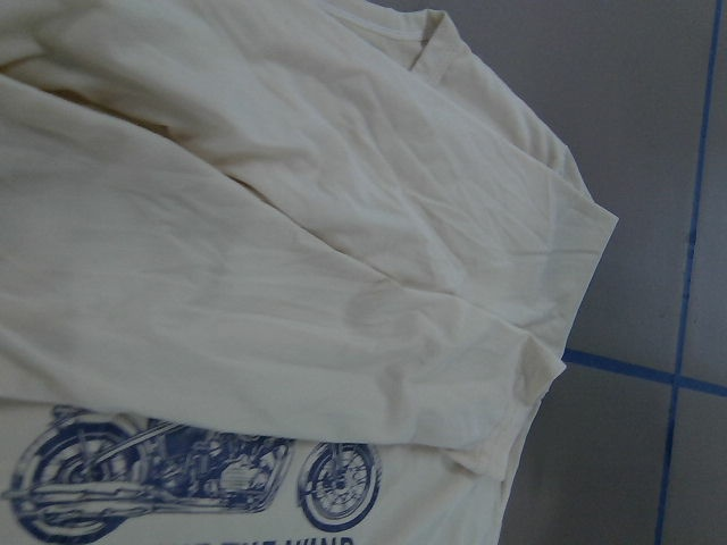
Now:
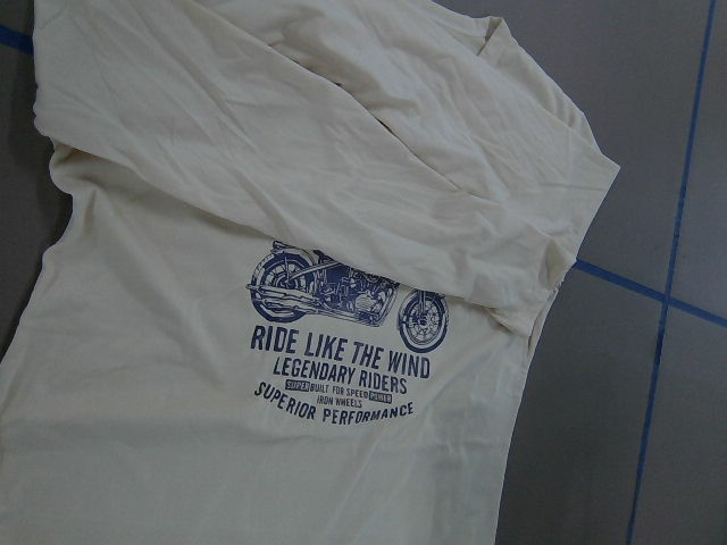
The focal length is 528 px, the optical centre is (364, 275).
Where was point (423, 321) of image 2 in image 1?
[340, 484]
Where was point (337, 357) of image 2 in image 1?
out of view
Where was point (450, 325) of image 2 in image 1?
[384, 479]
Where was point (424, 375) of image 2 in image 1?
out of view
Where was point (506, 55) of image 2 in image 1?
[453, 67]
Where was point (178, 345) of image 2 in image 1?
out of view
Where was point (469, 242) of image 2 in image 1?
[407, 356]
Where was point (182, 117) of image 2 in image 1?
out of view
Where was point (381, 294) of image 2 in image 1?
[266, 458]
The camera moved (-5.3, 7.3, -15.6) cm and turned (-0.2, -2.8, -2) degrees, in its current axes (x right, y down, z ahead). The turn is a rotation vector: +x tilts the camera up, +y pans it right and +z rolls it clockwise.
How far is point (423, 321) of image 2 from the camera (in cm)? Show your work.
Same point in image 1: (340, 484)
Lens distortion: small
With the camera's turn undone = (340, 484) rotated by (0.2, 2.8, 2) degrees = (359, 481)
Disparity in y = 481 − 321 = 160 px
Pixels from centre = 481 − 275 = 206 px
Depth = (focal length × move down − pixels from centre × move ahead) / disparity = (528 × 7.3 − 206 × (-15.6)) / 160 = (3854.4 − (-3213.6)) / 160 = 7068 / 160 = 44.2 cm
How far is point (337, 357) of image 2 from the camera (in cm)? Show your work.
Same point in image 1: out of view, so can't triangulate
Depth ≈ 39.4 cm
